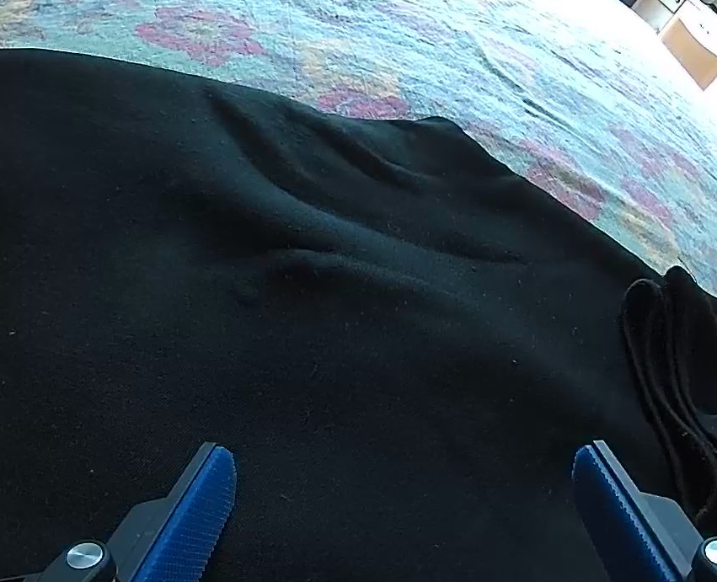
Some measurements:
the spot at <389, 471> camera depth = 14.6 cm
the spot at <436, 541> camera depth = 13.8 cm
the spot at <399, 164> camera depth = 23.9 cm
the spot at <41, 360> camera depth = 11.8 cm
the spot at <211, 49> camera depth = 27.4 cm
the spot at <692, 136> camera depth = 66.5 cm
